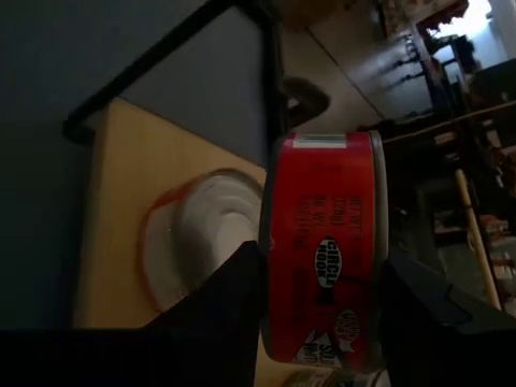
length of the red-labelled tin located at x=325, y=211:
65 millimeters
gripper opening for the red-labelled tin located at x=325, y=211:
32 millimeters
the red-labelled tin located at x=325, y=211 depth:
91 millimeters
